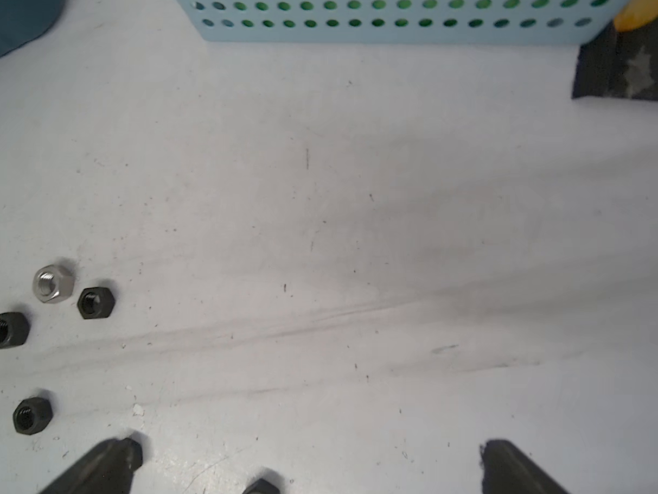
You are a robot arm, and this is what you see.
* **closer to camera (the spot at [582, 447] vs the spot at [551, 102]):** The spot at [582, 447]
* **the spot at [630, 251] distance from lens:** 22.5 cm
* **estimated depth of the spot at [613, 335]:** 21.9 cm
